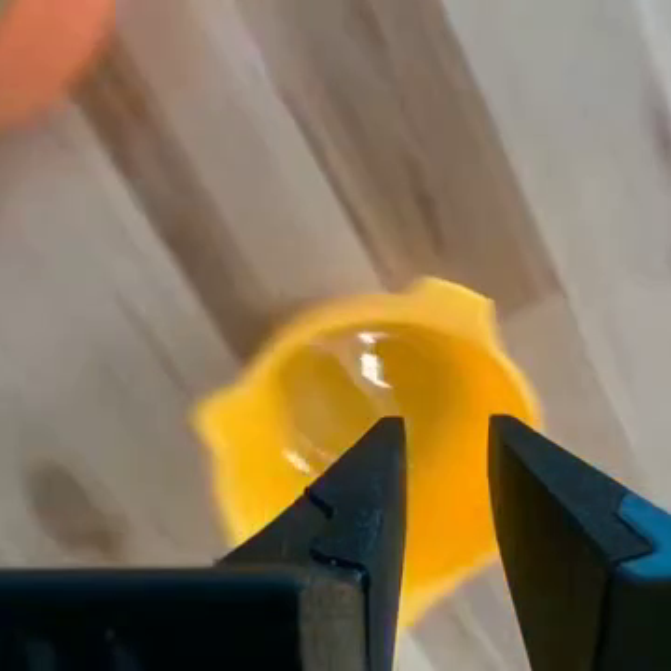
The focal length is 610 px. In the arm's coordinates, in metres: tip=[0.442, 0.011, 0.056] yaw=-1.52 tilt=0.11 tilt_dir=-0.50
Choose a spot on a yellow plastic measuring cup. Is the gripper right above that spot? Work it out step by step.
Yellow plastic measuring cup: at (381, 355)
Where the gripper would land: (423, 356)
Offset right in the picture ≈ -0.011 m
Offset up in the picture ≈ 0.000 m
Picture right, in the arm's axes = (cos(yaw), sin(yaw)) = (cos(-1.52), sin(-1.52)) = (0.051, -0.999)
Picture up, in the arm's axes = (-sin(yaw), cos(yaw)) = (0.999, 0.051)
Move = offset right × picture right + offset up × picture up = -0.011 × (0.051, -0.999) + 0.000 × (0.999, 0.051) = (-0.001, 0.011) m
New position = tip + move = (0.442, 0.011) + (-0.001, 0.011) = (0.441, 0.022) m
Length of the move = √((-0.001)² + 0.011²) = 0.011 m
Lined up (within 0.02 m)? 0.011 < 0.02, so yes
